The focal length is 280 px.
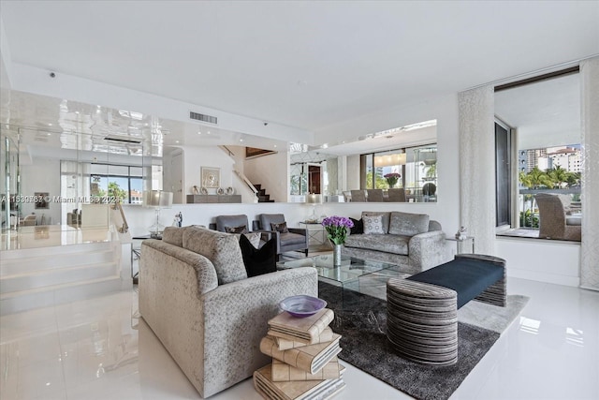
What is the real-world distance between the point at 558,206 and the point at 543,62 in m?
1.98

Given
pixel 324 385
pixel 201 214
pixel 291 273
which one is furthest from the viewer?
pixel 201 214

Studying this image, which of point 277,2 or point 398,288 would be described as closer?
point 398,288

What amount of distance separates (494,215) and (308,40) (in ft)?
12.1

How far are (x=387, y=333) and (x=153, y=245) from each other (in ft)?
6.99

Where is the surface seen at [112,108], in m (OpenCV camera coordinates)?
(-2.78, -1.37, 4.23)

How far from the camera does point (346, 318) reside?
2816mm

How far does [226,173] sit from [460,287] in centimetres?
852

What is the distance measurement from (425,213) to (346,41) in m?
3.35

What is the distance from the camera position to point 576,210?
12.5 feet

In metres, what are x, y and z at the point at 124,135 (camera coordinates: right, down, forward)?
(-3.62, -1.34, 5.89)

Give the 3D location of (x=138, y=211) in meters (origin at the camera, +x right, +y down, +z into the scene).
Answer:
(-2.85, 0.20, 5.04)

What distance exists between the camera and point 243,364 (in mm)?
1834

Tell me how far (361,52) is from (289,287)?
2857 mm

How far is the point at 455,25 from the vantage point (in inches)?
114

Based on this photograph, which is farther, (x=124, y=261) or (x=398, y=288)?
(x=124, y=261)

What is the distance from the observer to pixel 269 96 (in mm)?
4777

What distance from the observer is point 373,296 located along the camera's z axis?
11.2 ft

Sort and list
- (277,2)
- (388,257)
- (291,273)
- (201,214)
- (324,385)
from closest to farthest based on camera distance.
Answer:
(324,385)
(291,273)
(277,2)
(388,257)
(201,214)

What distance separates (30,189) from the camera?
696 centimetres

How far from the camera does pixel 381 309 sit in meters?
3.02

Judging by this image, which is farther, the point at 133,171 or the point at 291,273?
the point at 133,171

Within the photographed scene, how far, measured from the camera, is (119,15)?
106 inches
